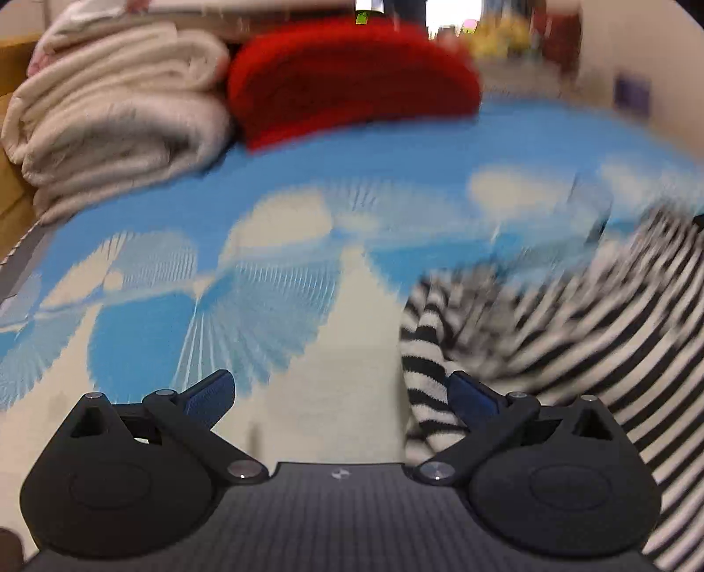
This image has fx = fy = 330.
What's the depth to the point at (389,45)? 19.9 in.
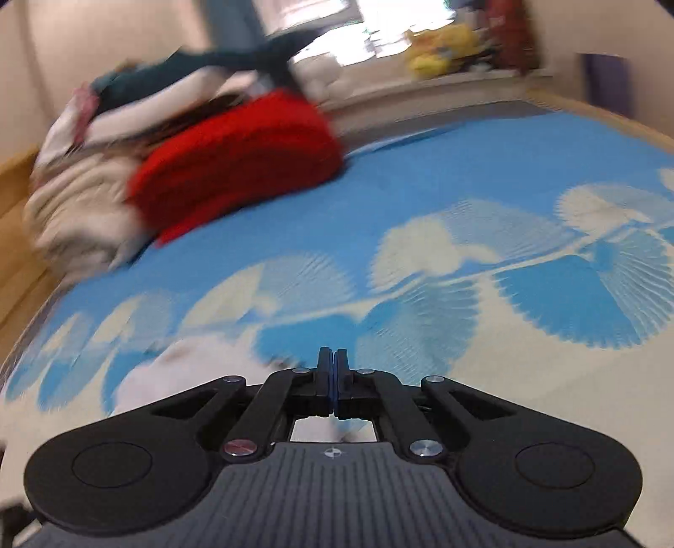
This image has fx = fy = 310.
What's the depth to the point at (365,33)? 59.3 in.
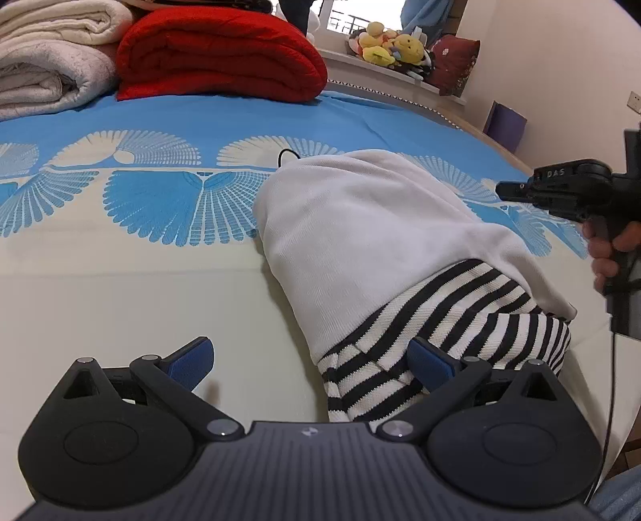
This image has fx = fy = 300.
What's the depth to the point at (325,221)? 7.7 in.
